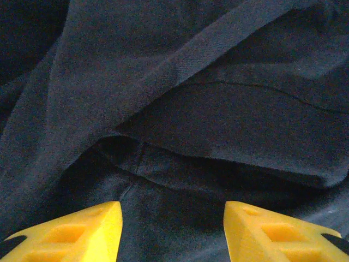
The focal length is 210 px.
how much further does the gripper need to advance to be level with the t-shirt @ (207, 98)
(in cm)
About 2.6 cm.

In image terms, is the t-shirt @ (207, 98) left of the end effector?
No.

